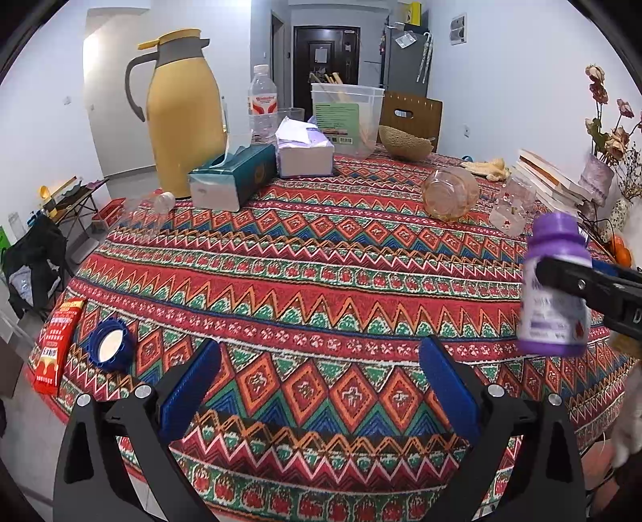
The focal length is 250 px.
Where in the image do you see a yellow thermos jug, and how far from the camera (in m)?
(185, 113), 0.287 m

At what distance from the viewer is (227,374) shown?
0.168 metres

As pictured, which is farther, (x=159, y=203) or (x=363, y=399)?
(x=159, y=203)

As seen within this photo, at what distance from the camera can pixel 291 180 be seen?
0.420m

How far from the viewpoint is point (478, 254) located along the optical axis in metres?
0.283

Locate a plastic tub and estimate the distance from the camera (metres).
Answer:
[347, 113], 0.454 metres

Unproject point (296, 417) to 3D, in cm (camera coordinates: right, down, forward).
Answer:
(-1.5, 10.1, 14.7)

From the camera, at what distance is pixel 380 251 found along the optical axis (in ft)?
0.911

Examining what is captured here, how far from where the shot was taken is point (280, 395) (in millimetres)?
159

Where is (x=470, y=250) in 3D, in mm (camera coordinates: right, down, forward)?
(204, -27, 288)

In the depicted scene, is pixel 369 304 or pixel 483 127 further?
pixel 483 127

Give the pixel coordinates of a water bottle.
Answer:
(263, 105)

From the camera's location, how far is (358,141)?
0.501 meters

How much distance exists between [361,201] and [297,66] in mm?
4652

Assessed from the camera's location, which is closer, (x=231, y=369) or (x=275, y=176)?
(x=231, y=369)

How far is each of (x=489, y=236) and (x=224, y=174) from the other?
40.3 cm

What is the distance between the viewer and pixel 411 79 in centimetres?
213.2

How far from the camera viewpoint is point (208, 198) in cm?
33.2

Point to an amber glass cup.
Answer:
(452,193)

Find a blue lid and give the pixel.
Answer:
[110, 345]

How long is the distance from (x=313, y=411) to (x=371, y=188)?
357 millimetres

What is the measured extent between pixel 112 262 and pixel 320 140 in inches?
15.45
